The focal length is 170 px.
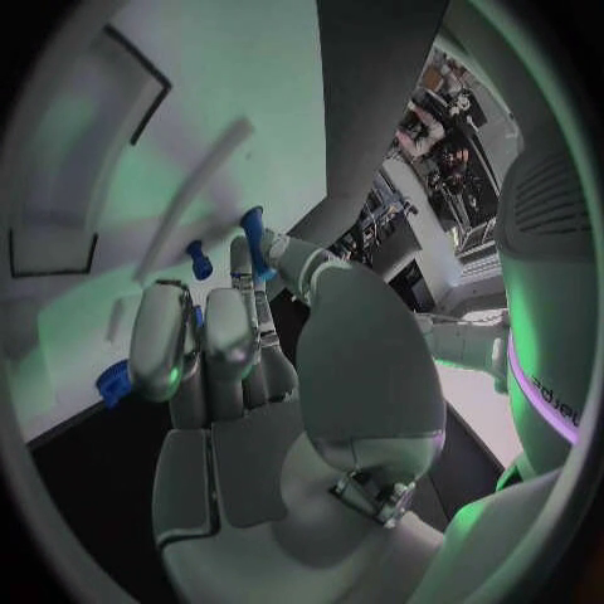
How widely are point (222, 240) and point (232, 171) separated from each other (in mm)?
55

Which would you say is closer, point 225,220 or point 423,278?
point 225,220

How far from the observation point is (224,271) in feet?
0.588

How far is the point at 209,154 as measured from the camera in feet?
0.217

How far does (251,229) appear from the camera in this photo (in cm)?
12.1

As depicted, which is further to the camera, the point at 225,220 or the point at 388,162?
the point at 388,162

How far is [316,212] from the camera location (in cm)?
26.1

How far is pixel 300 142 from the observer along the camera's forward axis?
4.15 inches

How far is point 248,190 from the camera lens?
109mm

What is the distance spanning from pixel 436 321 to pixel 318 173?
439 millimetres

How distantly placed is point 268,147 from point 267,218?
0.232ft

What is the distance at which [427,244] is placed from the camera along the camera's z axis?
8.548 ft

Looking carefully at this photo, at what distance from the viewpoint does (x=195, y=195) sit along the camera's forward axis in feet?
0.255

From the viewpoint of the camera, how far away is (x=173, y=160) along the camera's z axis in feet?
0.170

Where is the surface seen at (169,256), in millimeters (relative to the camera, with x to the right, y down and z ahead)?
(-88, -24, 95)

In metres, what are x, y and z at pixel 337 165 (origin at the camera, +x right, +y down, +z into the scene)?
(0.049, -0.132, 0.179)

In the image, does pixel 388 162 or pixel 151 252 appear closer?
pixel 151 252

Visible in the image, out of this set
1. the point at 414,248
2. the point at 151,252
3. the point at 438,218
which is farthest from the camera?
the point at 438,218

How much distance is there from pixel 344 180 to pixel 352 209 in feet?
0.681

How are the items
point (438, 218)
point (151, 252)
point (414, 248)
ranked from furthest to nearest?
point (438, 218)
point (414, 248)
point (151, 252)

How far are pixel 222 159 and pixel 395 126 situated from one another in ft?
0.790

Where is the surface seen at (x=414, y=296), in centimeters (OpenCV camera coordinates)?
(218.1, -6.3, 272.6)

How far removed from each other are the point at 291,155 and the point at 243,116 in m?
0.055
